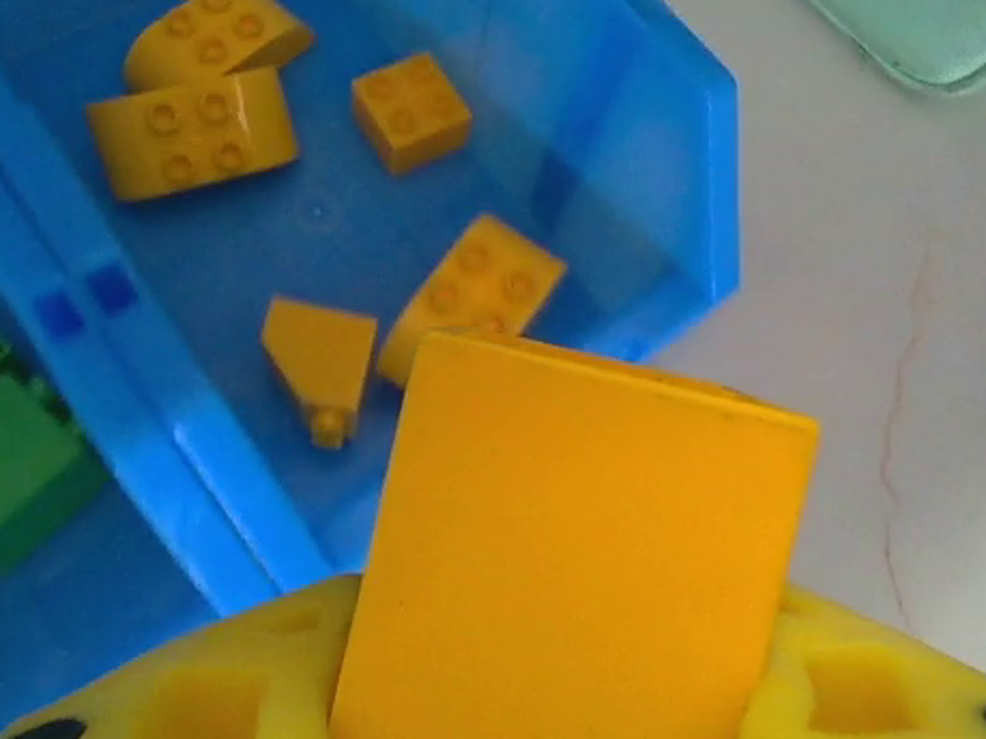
Can you confirm whether the yellow brick at (222, 127) is wider than 20 millimeters? True or false? true
Holding the camera still, in which sideways direction must the yellow brick at (222, 127) be moved to be centred in the image? right
